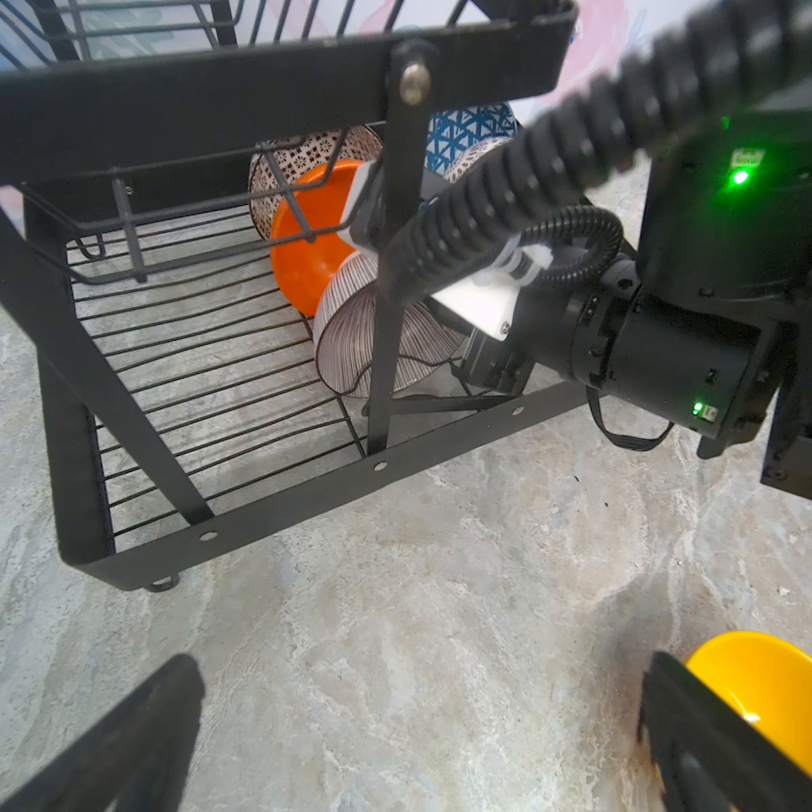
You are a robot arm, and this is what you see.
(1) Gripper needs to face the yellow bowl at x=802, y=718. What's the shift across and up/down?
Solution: Right: 206 millimeters and down: 158 millimeters.
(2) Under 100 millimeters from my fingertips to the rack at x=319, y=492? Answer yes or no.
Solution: No.
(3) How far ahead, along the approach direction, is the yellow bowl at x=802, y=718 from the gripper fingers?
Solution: Roughly 87 millimeters.
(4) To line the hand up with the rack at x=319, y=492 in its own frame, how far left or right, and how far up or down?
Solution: Left: 56 millimeters and down: 65 millimeters.
